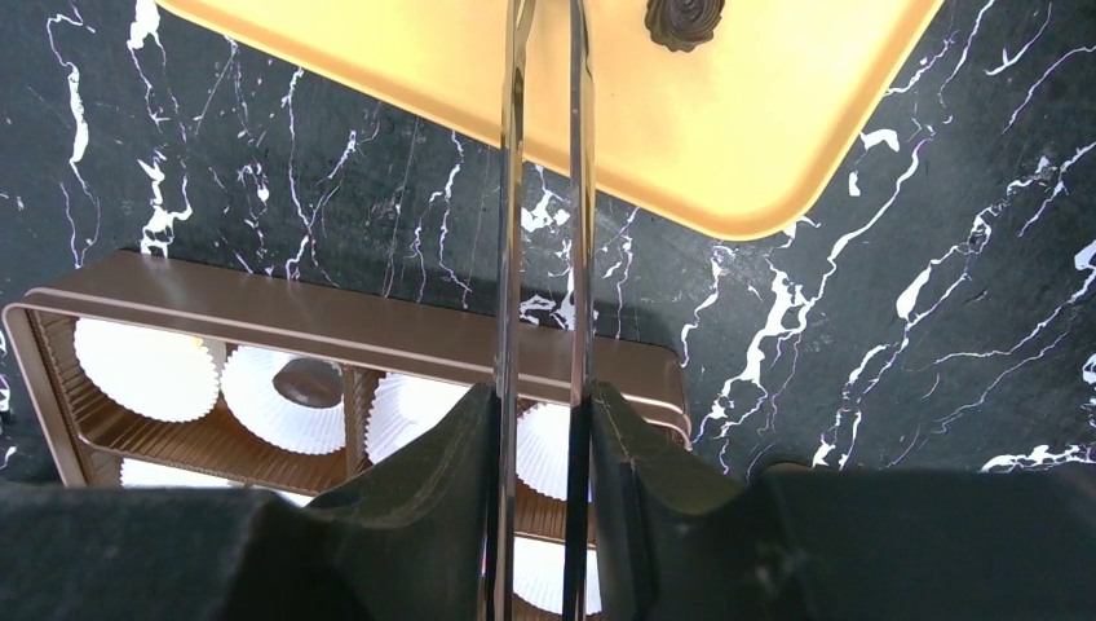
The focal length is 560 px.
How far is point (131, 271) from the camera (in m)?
0.283
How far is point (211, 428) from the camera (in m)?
0.322
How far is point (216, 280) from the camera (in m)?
0.287
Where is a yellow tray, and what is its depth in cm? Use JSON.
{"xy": [732, 119], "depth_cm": 23.4}
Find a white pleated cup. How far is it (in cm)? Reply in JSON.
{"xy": [154, 368], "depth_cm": 29.4}
